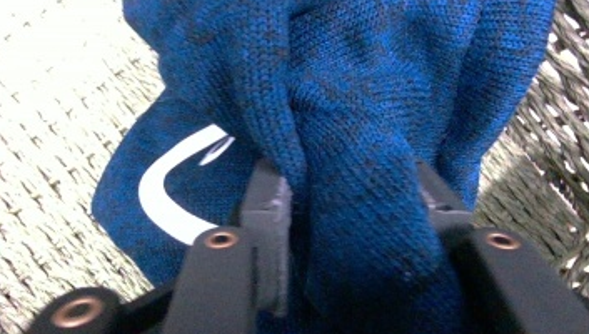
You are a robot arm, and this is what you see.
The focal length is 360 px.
<question>How far does the spot at pixel <563, 264> lie from the point of view of this shot in cm? Round it.</question>
<answer>Its depth is about 17 cm.</answer>
<question>So how far is the blue knit garment near <371, 84> from the spot at pixel <566, 226> in cm? Round it. Answer "None" if you can't see it.</question>
<answer>My estimate is 16 cm.</answer>
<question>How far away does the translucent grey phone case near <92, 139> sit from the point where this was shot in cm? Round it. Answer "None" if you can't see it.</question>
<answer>None</answer>
<question>How far away does the spot at pixel <536, 91> sit from the point where this was shot in cm? Round it.</question>
<answer>15 cm or so.</answer>
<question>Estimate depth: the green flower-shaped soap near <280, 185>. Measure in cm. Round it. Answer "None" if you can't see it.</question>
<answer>None</answer>
